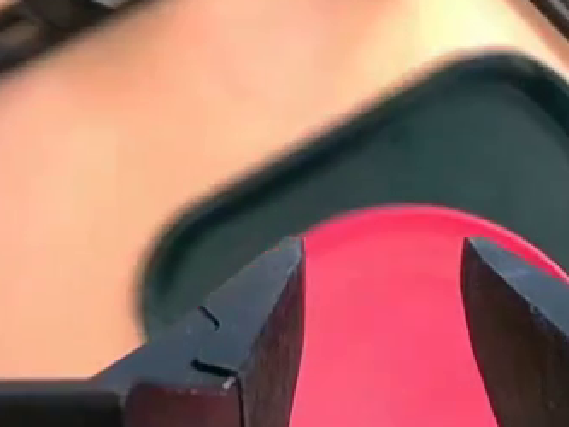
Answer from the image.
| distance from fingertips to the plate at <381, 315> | 11.2 in |
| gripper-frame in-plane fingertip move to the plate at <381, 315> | 0.5 in right; 6.6 in down |
